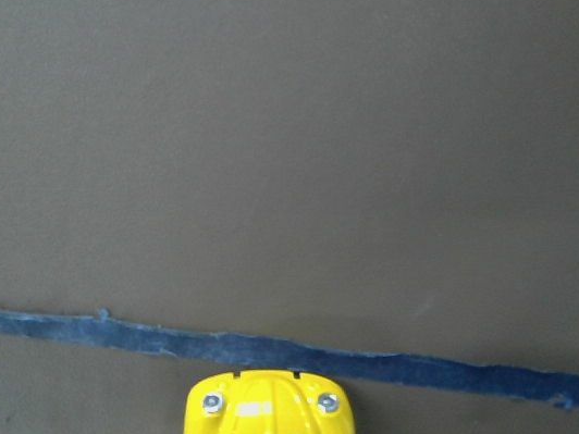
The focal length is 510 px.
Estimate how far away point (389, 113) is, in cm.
15.5
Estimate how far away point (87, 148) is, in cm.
15.5
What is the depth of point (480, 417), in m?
0.158
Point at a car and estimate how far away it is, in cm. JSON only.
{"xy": [248, 410], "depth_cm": 13.7}
